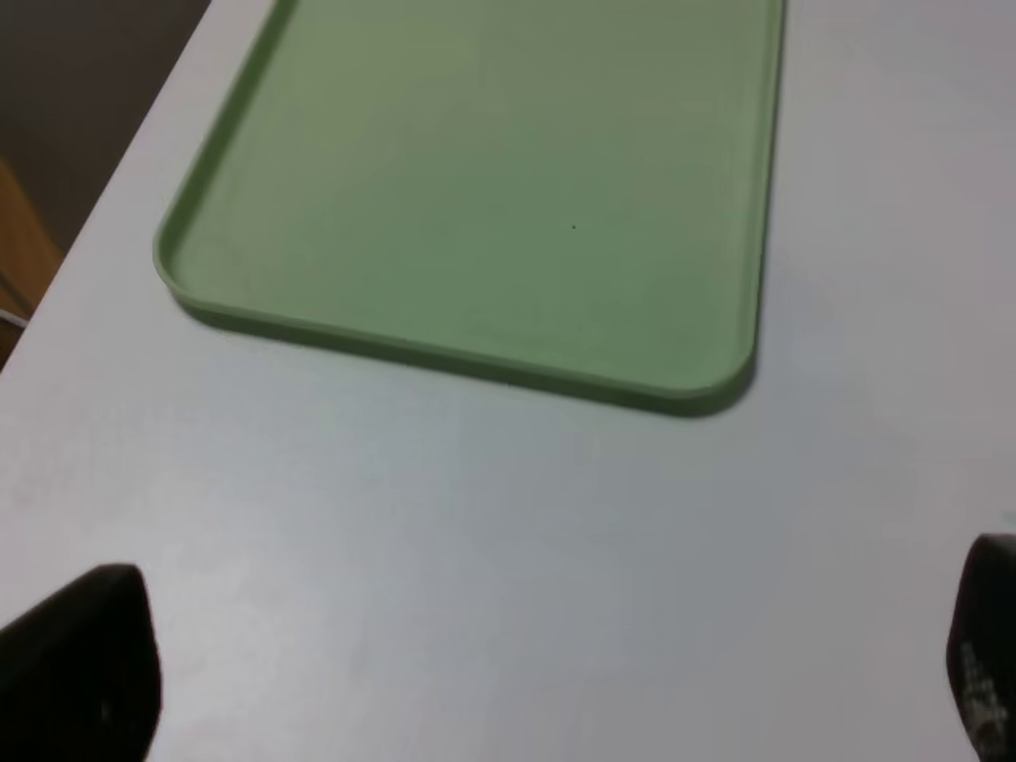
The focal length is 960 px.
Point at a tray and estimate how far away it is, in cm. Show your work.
Position in the image: (513, 191)
Edges: (196, 161), (766, 209)
Size in pixels = sqrt((766 - 196)^2 + (209 - 161)^2) = 572 px
Physical size ≈ 27.0 cm
Depth = focal length * physical size / size in pixels = 960 * 27.0 / 572 = 45.3 cm
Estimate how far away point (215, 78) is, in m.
0.50
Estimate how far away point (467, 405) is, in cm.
40.3
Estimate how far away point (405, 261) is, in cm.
43.9
